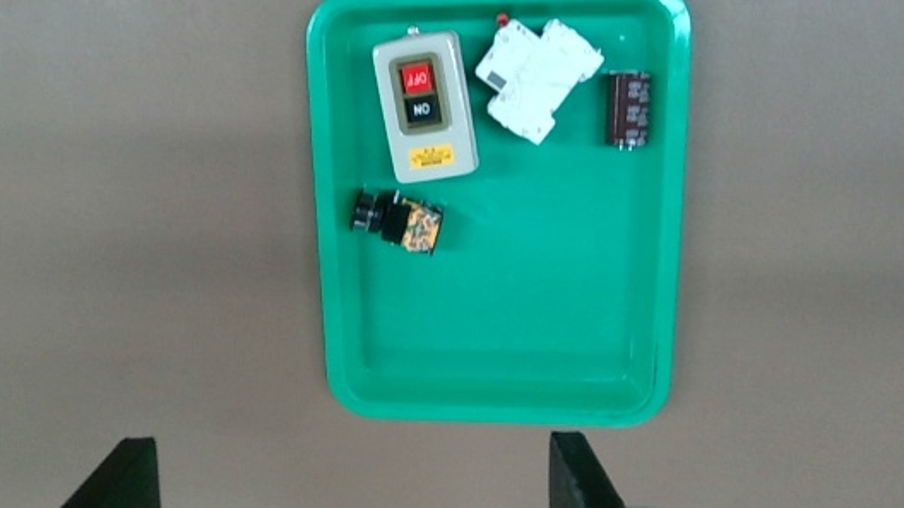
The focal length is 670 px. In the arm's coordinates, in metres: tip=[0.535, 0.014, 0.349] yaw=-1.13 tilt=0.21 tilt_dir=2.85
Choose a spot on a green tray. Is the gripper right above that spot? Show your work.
Green tray: at (536, 318)
Spot straight below the gripper: (445, 180)
Gap right in the image ~ 0.068 m
Gap up in the image ~ -0.121 m
Image right, in the arm's axes = (cos(yaw), sin(yaw)) = (cos(-1.13), sin(-1.13)) = (0.427, -0.904)
Image up, in the arm's axes = (-sin(yaw), cos(yaw)) = (0.904, 0.427)
Move = gap right * image right + gap up * image up = 0.068 * (0.427, -0.904) + (-0.121) * (0.904, 0.427) = (-0.080, -0.113) m
Goal = tip + move = (0.535, 0.014) + (-0.080, -0.113) = (0.455, -0.099) m
Length of the move = sqrt((-0.080)**2 + (-0.113)**2) = 0.138 m
Lined up (within 0.02 m)? 0.138 >= 0.02, so no
